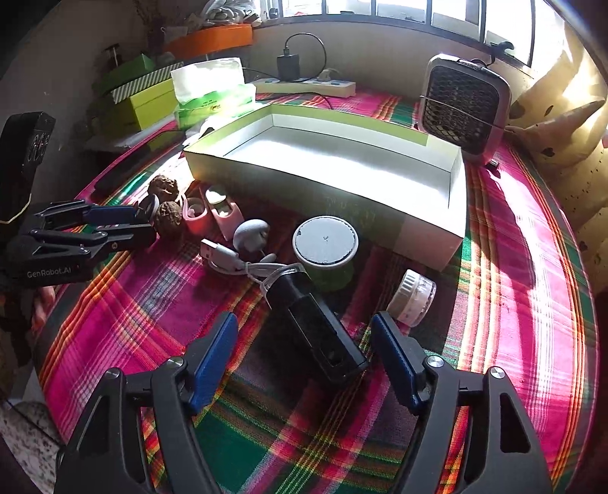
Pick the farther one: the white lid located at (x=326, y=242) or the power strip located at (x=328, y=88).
the power strip
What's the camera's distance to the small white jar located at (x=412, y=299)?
10.4 centimeters
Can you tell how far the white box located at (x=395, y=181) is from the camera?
19.7 centimeters
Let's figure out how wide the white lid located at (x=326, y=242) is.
3.4 centimeters
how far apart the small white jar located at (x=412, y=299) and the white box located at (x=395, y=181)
13.4 centimeters
